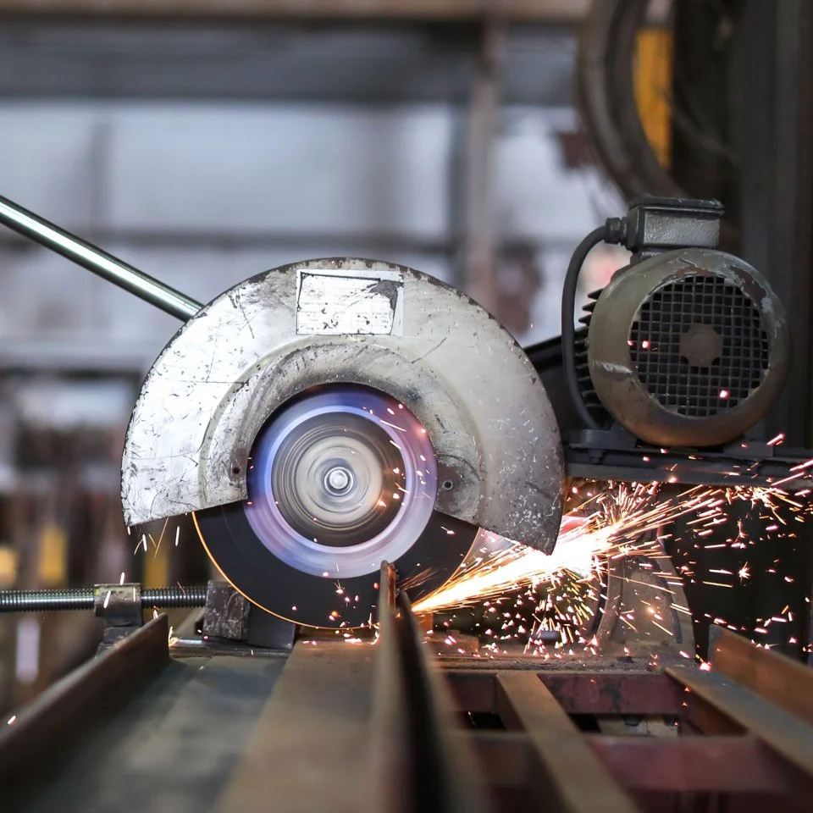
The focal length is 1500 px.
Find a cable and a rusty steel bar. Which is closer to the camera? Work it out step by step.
Cable: pixel (570, 325), depth ≈ 179.5 cm
Rusty steel bar: pixel (578, 692), depth ≈ 160.6 cm
Compare the depths: 160.6 < 179.5
Closer to the camera: rusty steel bar
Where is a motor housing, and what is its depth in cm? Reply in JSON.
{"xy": [688, 347], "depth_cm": 169.9}
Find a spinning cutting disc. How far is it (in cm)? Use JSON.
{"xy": [334, 510], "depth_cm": 168.2}
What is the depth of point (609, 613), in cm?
174.7
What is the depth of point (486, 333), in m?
1.728
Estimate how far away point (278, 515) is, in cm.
169.5
